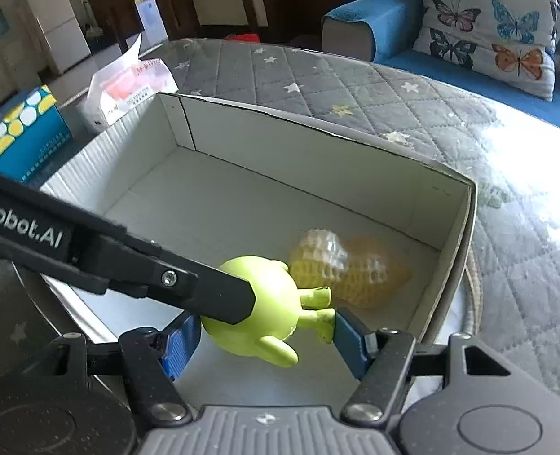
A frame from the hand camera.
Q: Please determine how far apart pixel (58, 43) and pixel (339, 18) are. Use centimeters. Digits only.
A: 376
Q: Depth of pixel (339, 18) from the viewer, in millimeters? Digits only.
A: 996
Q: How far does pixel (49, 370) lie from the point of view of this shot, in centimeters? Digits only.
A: 6
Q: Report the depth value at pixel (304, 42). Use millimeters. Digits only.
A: 2096
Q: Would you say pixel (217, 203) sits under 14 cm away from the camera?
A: Nope
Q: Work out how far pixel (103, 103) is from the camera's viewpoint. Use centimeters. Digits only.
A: 36
